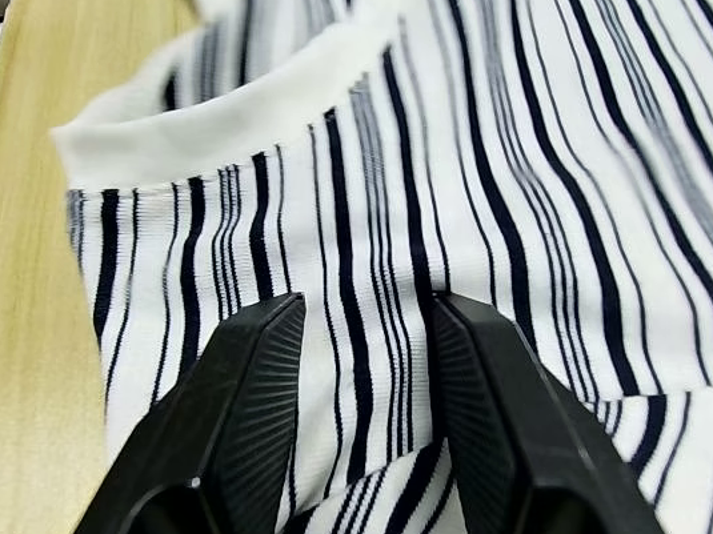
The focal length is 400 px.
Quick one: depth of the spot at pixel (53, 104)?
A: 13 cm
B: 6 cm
A
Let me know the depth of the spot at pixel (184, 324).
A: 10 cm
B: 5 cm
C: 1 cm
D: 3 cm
A
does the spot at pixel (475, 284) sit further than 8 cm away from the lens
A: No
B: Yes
B
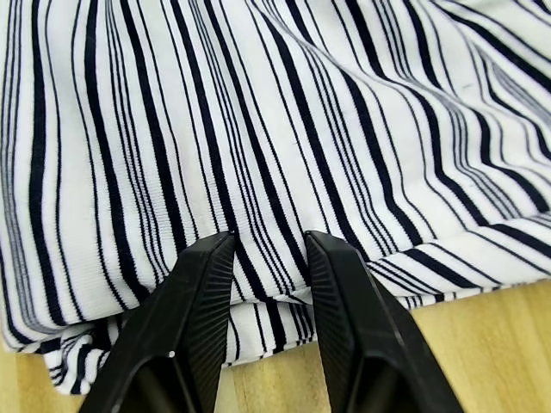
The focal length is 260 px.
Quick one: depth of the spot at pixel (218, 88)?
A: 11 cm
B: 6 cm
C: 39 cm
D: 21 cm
A
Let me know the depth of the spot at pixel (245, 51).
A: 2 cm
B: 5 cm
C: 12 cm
C
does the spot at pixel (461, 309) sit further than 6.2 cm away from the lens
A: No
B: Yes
B
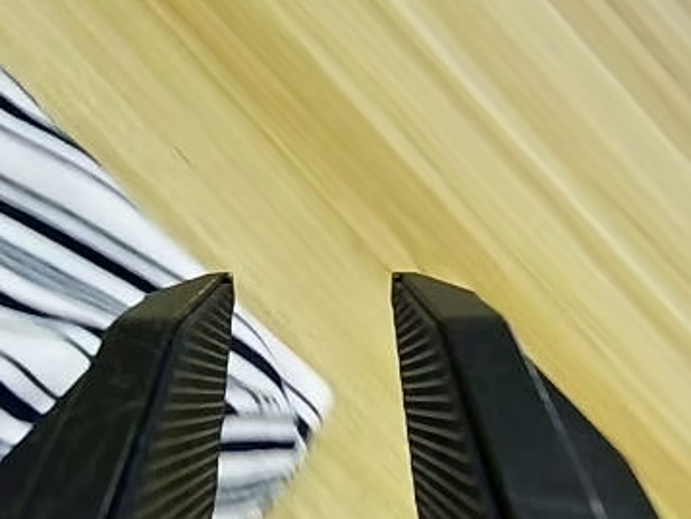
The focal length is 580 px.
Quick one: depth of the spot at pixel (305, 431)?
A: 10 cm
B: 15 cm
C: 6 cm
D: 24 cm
B
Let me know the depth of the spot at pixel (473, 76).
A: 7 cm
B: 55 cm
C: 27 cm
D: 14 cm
C
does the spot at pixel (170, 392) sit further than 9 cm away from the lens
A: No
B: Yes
A
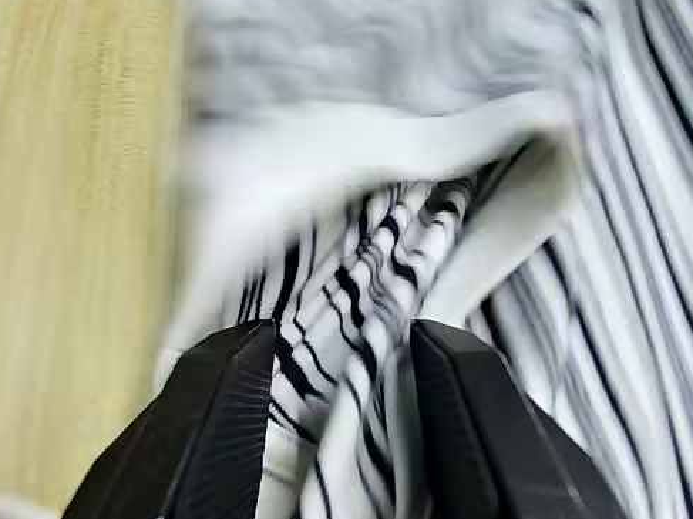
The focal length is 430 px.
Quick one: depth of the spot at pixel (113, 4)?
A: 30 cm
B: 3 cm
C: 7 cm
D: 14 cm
D
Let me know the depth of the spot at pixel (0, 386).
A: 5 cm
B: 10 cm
B
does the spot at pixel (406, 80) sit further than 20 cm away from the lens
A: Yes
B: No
B
